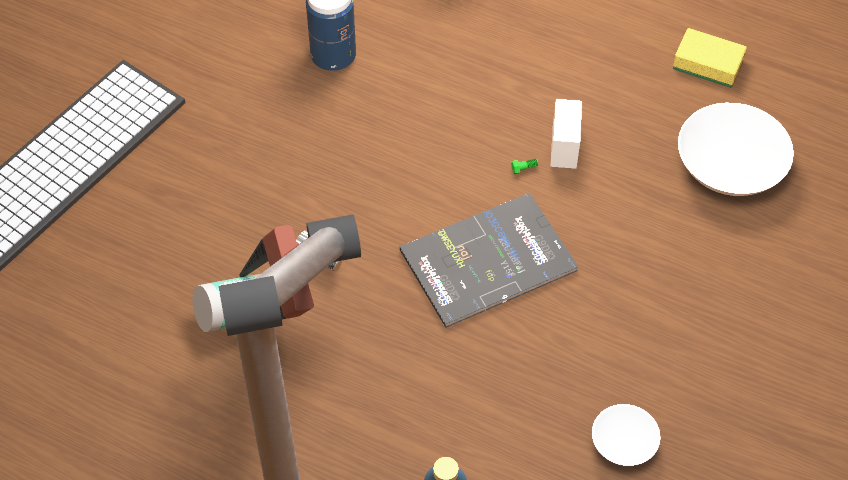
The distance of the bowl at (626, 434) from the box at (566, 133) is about 1.5 feet.
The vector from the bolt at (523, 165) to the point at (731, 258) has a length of 1.1 feet.
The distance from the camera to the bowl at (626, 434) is 6.5 feet.
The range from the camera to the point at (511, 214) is 7.1 feet.
